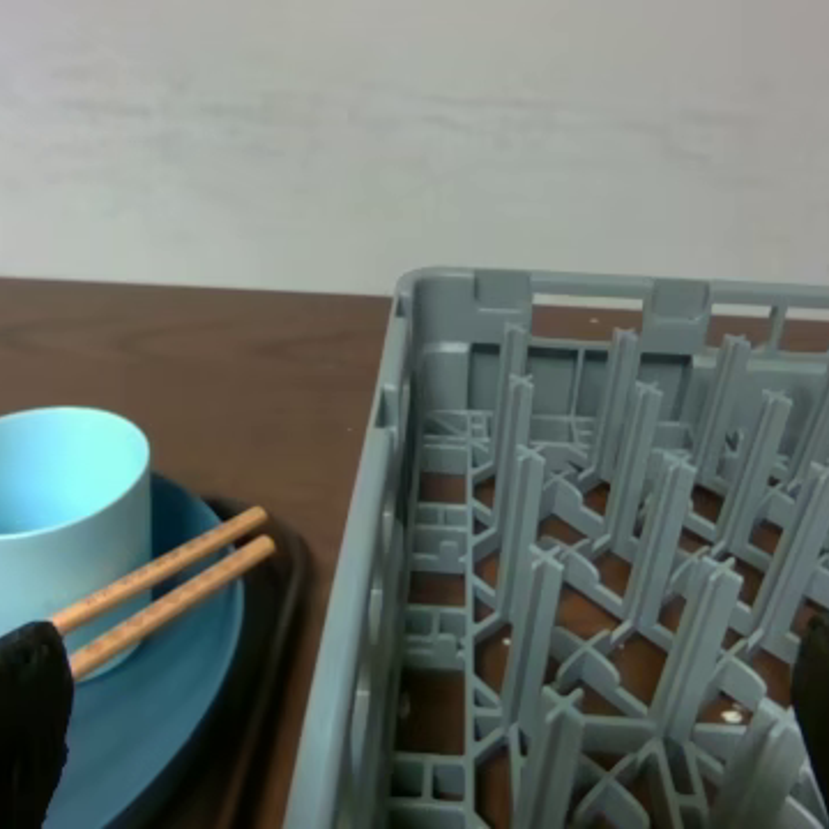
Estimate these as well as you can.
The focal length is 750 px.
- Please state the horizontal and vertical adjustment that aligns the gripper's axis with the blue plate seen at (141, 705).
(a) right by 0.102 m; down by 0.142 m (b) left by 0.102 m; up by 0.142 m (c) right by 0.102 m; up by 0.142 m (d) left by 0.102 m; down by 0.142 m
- d
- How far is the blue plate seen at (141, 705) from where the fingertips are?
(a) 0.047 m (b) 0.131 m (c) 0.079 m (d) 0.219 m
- d
